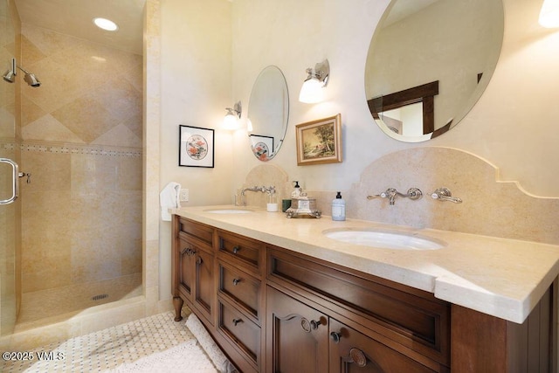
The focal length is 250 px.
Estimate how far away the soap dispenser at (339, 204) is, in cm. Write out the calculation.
Opposite edges: (338, 191), (339, 221)
Physical span ≈ 15.5 cm
Span in the image = sqrt((339 - 338)^2 + (221 - 191)^2) = 30 px
Depth = focal length * physical span / span in the image = 250 * 15.5 / 30 = 129.2 cm
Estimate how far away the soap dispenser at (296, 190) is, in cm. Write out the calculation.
Opposite edges: (297, 181), (295, 197)
Physical span ≈ 10.1 cm
Span in the image = sqrt((297 - 295)^2 + (197 - 181)^2) = 16 px
Depth = focal length * physical span / span in the image = 250 * 10.1 / 16 = 157.8 cm
